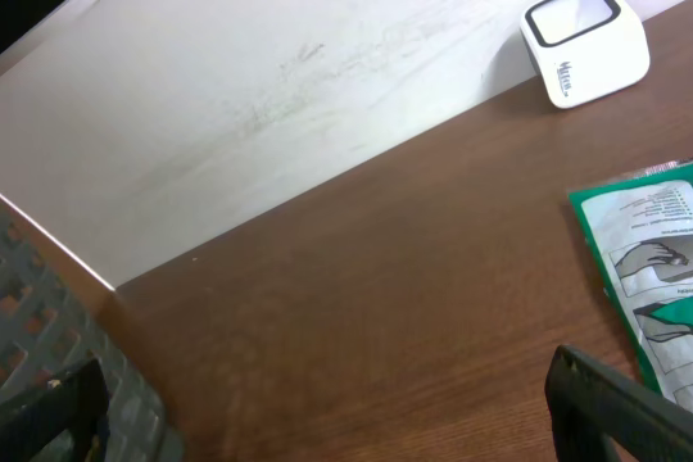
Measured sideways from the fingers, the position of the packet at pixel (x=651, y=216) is 21.4 cm to the right.
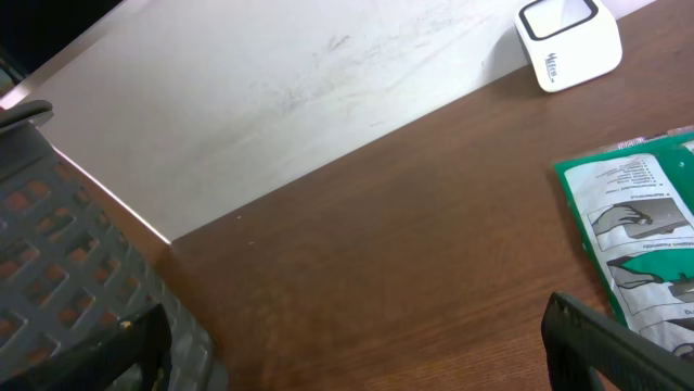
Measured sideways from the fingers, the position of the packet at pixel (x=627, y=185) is 21.1 cm to the right.
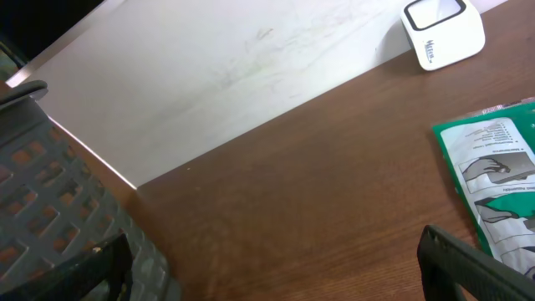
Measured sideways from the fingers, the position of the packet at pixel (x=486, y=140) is 21.4 cm to the right.
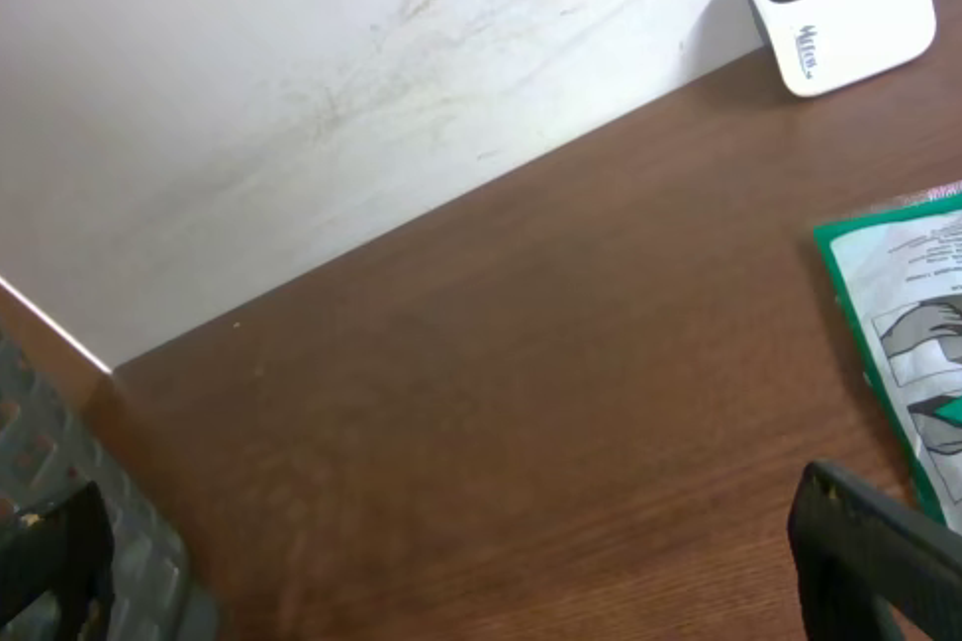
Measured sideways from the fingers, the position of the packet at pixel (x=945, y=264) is 21.2 cm to the right.
